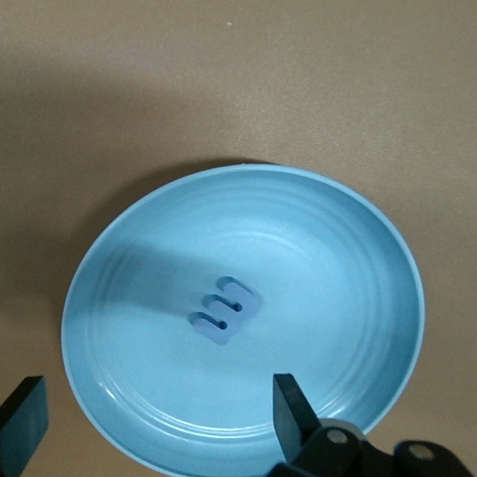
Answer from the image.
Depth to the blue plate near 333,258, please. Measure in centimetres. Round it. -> 22 centimetres.
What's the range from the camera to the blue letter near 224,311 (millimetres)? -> 217 millimetres.
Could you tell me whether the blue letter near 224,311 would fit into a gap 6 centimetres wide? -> Yes.
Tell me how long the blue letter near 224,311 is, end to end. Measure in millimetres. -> 37 millimetres.
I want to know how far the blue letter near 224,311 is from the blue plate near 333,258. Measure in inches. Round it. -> 3 inches.
